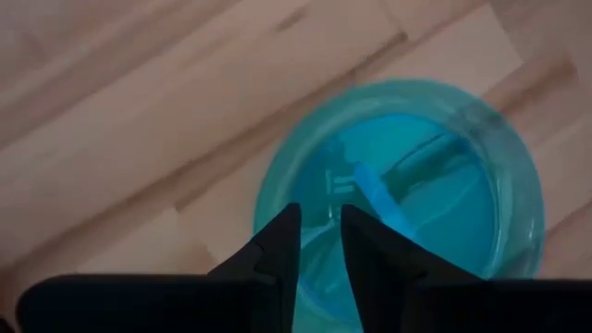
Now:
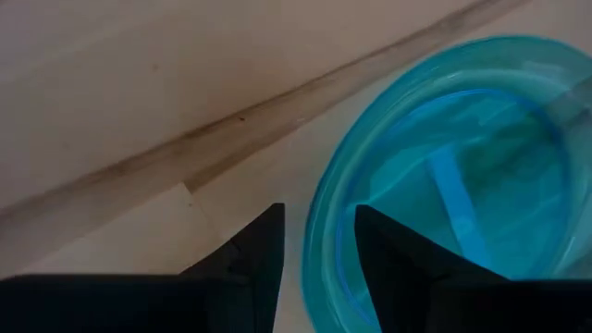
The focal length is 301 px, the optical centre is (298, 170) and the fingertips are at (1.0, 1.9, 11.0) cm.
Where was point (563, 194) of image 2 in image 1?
[482, 190]
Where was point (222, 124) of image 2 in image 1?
[194, 165]
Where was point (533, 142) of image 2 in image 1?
[447, 151]
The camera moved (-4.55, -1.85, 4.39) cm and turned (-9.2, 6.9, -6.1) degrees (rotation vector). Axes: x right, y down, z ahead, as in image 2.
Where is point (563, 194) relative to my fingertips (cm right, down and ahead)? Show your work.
Match in image 1: (482, 190)
Lens distortion: small
With the camera's turn undone = (482, 190) rotated by (9.2, -6.9, 6.1) degrees = (435, 158)
Shift in x = 435 − 563 = -128 px
Pixels from centre = 435 − 298 = 137 px
Depth = (focal length × move right − pixels from centre × move ahead) / shift = (301 × (-4.55) − 137 × 4.39) / (-128) = (-1369.55 − 601.43) / (-128) = -1970.98 / (-128) = 15.4 cm
Right of the camera ≈ 13.8 cm
Down from the camera ≈ 1.3 cm
From the fingertips = (right, down, depth) − fingertips = (13.8, 1.3, 15.4) − (1.0, 1.9, 11.0) = (12.8, -0.6, 4.4) cm
Would the fingertips close on that exact spot? no
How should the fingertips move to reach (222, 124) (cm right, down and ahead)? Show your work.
Match in image 1: (194, 165)
Lens distortion: small
With the camera's turn undone = (194, 165) rotated by (9.2, -6.9, 6.1) degrees = (153, 101)
Shift in x = 153 − 222 = -69 px
Pixels from centre = 153 − 298 = -145 px
Depth = (focal length × move right − pixels from centre × move ahead) / shift = (301 × (-4.55) − (-145) × 4.39) / (-69) = (-1369.55 − (-636.55)) / (-69) = -733 / (-69) = 10.6 cm
Right of the camera = (x − centre x) × depth / focal length = (222 − 298) × 10.6 / 301 = -2.7 cm
Down from the camera = (y − centre y) × depth / focal length = (124 − 170) × 10.6 / 301 = -1.6 cm
From the fingertips = (right, down, depth) − fingertips = (-2.7, -1.6, 10.6) − (1.0, 1.9, 11.0) = (-3.7, -3.5, -0.4) cm
Would the fingertips close on that exact spot? no
